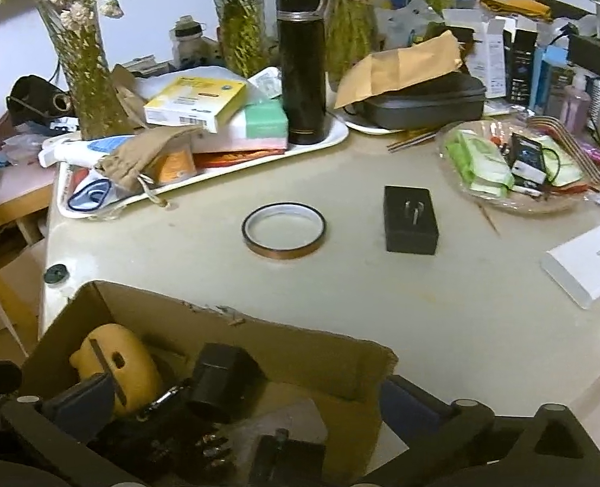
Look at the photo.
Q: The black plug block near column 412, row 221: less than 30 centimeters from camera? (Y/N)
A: N
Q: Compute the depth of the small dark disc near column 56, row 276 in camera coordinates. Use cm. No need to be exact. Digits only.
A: 39
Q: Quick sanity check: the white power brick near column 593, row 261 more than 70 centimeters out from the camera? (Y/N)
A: N
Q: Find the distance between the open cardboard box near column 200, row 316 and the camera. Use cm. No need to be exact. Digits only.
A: 27
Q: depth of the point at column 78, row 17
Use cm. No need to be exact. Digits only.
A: 30
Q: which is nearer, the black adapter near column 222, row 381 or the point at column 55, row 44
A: black adapter near column 222, row 381
